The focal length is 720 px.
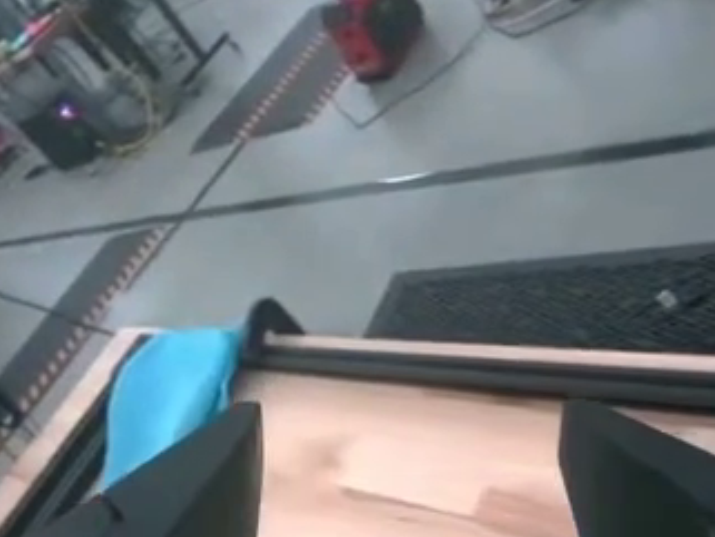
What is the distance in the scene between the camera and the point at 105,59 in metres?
4.327

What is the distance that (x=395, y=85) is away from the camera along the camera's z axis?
10.409ft

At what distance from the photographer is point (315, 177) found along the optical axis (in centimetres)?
294.3

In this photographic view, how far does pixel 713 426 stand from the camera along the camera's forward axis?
1.399 ft

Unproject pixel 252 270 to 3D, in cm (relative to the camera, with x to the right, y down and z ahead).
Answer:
(-38.5, 0.9, 265.8)

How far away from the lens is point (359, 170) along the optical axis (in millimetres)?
2782

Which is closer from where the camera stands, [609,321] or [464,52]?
[609,321]

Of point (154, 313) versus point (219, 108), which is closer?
point (154, 313)

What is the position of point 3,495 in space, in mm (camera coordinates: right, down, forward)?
(-391, 250, 776)

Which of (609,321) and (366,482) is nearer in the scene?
(366,482)

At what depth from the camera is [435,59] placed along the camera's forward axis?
3.153 m

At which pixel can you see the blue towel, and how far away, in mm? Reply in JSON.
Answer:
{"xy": [170, 393], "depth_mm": 719}

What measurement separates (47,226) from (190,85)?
4.179ft

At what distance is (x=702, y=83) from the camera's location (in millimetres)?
2124

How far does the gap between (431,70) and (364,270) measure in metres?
1.197

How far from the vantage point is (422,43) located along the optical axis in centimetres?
335.5

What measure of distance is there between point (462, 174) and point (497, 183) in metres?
0.170

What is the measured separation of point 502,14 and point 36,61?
267.4 cm
